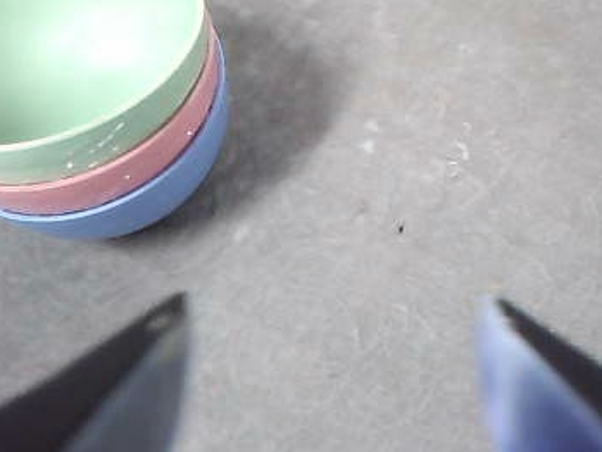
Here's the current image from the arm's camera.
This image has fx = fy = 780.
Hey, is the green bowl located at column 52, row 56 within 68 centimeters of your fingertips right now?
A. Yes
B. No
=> A. Yes
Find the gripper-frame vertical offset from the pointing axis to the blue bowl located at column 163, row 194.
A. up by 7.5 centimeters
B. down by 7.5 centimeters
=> B. down by 7.5 centimeters
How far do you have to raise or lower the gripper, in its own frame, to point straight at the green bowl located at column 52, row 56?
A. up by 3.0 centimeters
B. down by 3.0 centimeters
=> B. down by 3.0 centimeters
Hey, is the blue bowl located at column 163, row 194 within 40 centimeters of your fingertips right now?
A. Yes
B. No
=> A. Yes
